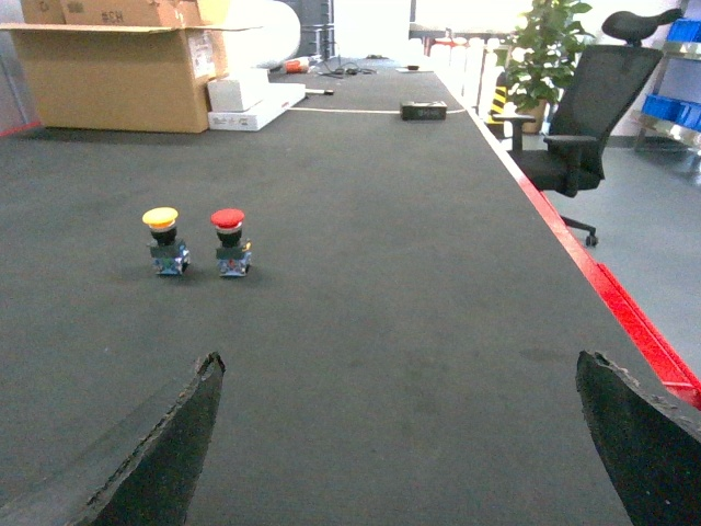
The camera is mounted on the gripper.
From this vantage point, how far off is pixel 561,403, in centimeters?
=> 38.0 cm
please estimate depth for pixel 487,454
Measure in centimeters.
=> 33.7 cm
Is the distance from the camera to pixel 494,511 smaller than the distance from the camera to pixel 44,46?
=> yes
